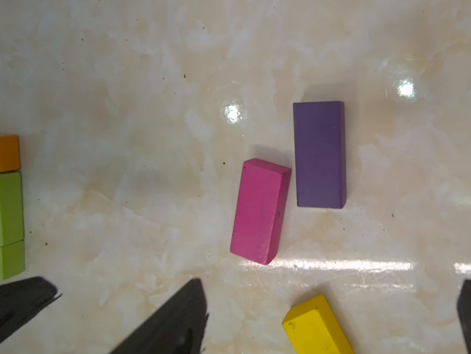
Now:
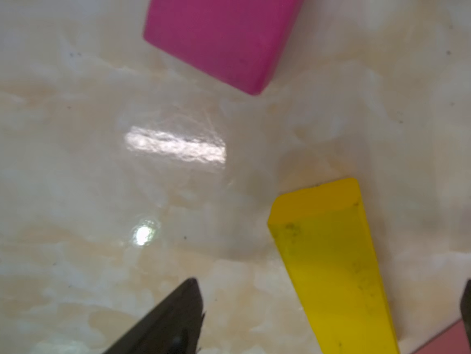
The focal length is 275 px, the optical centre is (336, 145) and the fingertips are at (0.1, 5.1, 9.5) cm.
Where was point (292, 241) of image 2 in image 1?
[293, 332]
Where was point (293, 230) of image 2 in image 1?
[292, 326]
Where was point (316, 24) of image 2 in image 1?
[289, 228]
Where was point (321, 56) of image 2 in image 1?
[294, 239]
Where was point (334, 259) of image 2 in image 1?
[313, 342]
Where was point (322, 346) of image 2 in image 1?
out of view
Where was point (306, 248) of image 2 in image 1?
[300, 336]
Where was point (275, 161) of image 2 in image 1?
[286, 290]
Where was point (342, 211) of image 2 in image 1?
[311, 313]
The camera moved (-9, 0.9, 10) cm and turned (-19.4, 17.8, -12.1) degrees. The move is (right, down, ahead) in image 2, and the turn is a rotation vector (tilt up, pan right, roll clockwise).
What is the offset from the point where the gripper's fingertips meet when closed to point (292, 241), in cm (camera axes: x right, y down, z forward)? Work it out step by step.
Match in image 1: (293, 332)
Lens distortion: small
Without the rotation = (293, 332) rotated by (19.4, -17.8, 12.1) degrees = (183, 210)
Shift in x = 183 - 292 = -109 px
Pixels from centre = 183 - 336 = -153 px
Depth = (focal length * move right - pixels from centre * move ahead) / shift = (275 * (-9) - (-153) * 10) / (-109) = (-2475 - (-1530)) / (-109) = -945 / (-109) = 8.7 cm
Right of the camera = (x - centre x) * depth / focal length = (292 - 336) * 8.7 / 275 = -1.4 cm
Down from the camera = (y - centre y) * depth / focal length = (241 - 145) * 8.7 / 275 = 3.0 cm
From the fingertips = (right, down, depth) - fingertips = (-1.4, 3.0, 8.7) - (0.1, 5.1, 9.5) = (-1.5, -2.1, -0.8) cm
Is that point where the fingertips would close? no
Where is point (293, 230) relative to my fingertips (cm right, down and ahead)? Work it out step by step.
Match in image 1: (292, 326)
Lens distortion: small
Without the rotation = (292, 326) rotated by (19.4, -17.8, 12.1) degrees = (182, 205)
Shift in x = 182 - 293 = -111 px
Pixels from centre = 182 - 336 = -154 px
Depth = (focal length * move right - pixels from centre * move ahead) / shift = (275 * (-9) - (-154) * 10) / (-111) = (-2475 - (-1540)) / (-111) = -935 / (-111) = 8.4 cm
Right of the camera = (x - centre x) * depth / focal length = (293 - 336) * 8.4 / 275 = -1.3 cm
Down from the camera = (y - centre y) * depth / focal length = (230 - 145) * 8.4 / 275 = 2.6 cm
From the fingertips = (right, down, depth) - fingertips = (-1.3, 2.6, 8.4) - (0.1, 5.1, 9.5) = (-1.4, -2.5, -1.1) cm
Is that point where the fingertips would close? no
